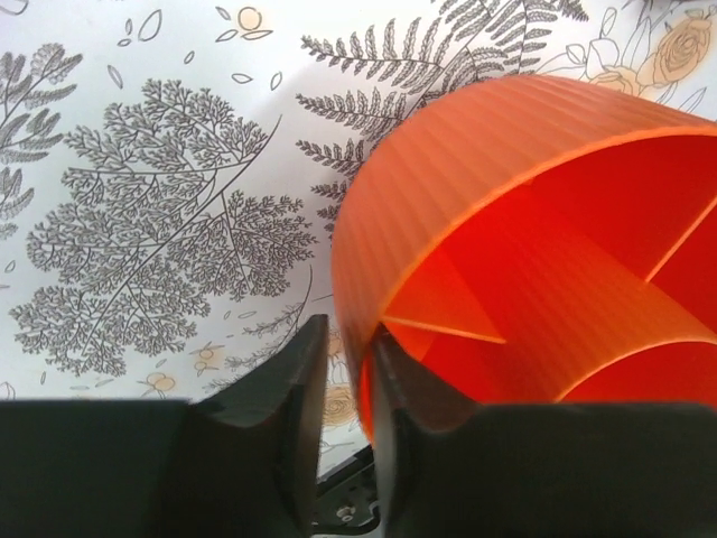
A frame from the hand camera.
please estimate depth for the orange bowl located at [448, 191]
Measure in cm. A rough figure will do.

~12 cm

Are the camera and the point at [132, 165] separated by more than 40 cm?

no

What is the depth value of the point at [454, 196], in cm? A rough figure will do.

~11 cm

Measure the straight-line distance from the orange bowl located at [448, 191] to the point at [39, 260]. Measure in cm. A rough figure will do.

~17 cm

Which is closer to where the photo was taken from, the point at [269, 416] or the point at [504, 19]?

the point at [269, 416]

how about the point at [496, 91], is it farther than 30 cm from the camera

no

